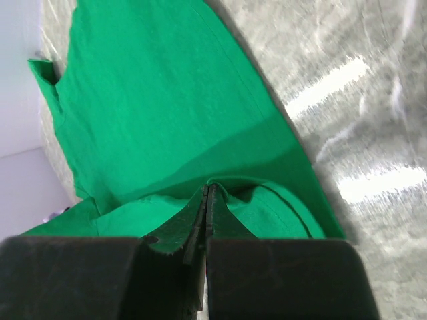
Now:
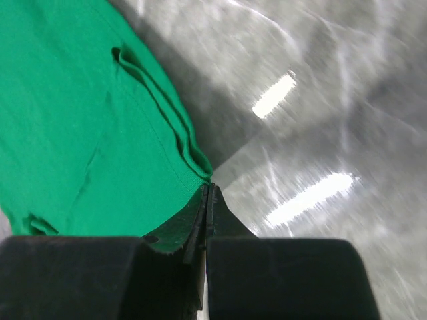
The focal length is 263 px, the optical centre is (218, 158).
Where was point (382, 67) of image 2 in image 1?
out of view
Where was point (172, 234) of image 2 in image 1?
on the gripper
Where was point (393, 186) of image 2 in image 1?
out of view
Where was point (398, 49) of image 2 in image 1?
out of view
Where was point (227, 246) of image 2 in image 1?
on the gripper
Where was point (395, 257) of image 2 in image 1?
out of view
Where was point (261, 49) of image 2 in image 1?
out of view
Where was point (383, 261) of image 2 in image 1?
out of view
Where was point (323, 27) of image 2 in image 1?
out of view
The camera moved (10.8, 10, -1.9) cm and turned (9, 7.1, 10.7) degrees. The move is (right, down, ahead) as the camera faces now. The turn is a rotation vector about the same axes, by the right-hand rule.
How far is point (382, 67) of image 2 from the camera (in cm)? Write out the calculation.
In image 1: out of view, so can't triangulate
Estimated depth ≈ 12.0 cm
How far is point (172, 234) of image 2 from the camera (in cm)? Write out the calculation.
In image 1: it moves with the camera, so can't triangulate
Estimated depth ≈ 8.1 cm
